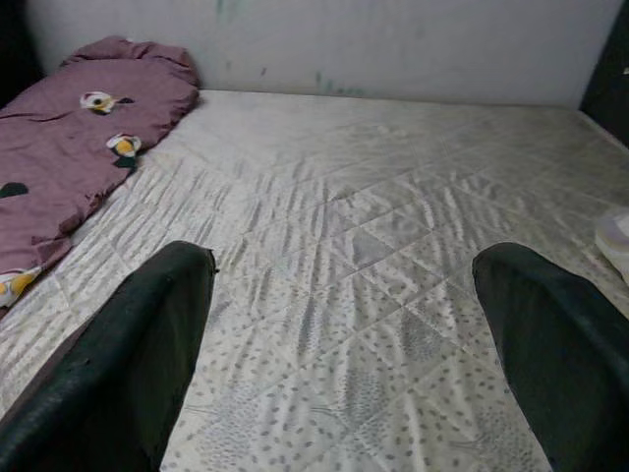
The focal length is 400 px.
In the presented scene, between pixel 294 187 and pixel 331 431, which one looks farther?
pixel 294 187

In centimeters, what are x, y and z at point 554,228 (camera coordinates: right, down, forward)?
(45.4, -0.8, 75.8)

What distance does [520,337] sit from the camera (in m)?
0.085

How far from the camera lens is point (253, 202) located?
80.1 centimetres

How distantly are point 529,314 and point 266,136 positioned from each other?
3.349ft

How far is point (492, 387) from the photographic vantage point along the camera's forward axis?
48.8 cm

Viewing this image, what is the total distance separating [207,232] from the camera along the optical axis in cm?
72.2

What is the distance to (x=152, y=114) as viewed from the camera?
108.3 cm

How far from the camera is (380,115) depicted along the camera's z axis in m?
1.191

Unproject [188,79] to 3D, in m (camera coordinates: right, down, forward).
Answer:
(-0.393, -0.478, 1.249)

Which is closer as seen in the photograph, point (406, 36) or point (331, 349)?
point (331, 349)

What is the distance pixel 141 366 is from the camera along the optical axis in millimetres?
64

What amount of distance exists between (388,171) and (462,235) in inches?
10.02

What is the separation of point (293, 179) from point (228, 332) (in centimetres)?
42.3

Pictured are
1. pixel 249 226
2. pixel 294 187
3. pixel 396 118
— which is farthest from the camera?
pixel 396 118

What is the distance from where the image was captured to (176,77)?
1208 millimetres

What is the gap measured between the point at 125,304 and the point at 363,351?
19.24 inches

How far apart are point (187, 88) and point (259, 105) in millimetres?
217

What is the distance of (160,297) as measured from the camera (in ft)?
0.235

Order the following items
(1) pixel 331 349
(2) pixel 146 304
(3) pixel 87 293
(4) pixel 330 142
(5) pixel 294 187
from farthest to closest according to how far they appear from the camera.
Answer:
1. (4) pixel 330 142
2. (5) pixel 294 187
3. (3) pixel 87 293
4. (1) pixel 331 349
5. (2) pixel 146 304

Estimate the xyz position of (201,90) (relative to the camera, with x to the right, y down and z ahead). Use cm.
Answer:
(-37.3, -47.0, 132.9)

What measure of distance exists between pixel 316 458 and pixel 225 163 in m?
0.678

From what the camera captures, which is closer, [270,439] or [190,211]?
[270,439]
